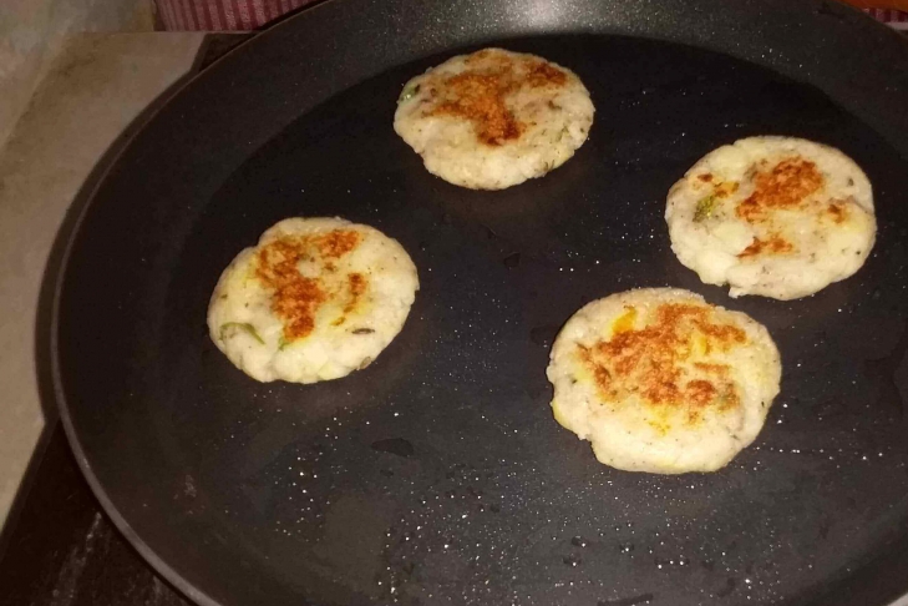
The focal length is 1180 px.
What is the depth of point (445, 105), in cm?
37.0
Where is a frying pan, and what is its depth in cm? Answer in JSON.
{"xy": [463, 395], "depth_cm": 32.5}
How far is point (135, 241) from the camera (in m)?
0.35
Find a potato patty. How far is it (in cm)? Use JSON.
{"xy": [664, 380], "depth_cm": 31.6}
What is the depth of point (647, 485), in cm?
31.1
